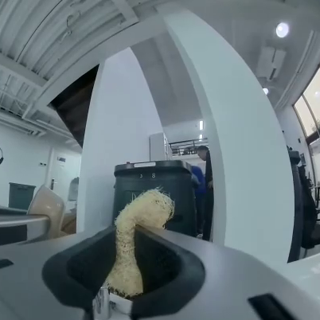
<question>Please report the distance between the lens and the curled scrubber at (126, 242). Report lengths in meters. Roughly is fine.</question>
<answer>Approximately 0.1m</answer>
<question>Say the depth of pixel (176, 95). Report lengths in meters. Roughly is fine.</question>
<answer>Approximately 3.5m</answer>
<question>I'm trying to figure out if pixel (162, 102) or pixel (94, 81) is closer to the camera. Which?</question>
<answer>Pixel (94, 81)</answer>
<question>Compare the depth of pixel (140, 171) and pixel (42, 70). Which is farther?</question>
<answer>Pixel (42, 70)</answer>
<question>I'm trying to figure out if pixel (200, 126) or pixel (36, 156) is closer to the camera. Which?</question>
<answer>Pixel (36, 156)</answer>
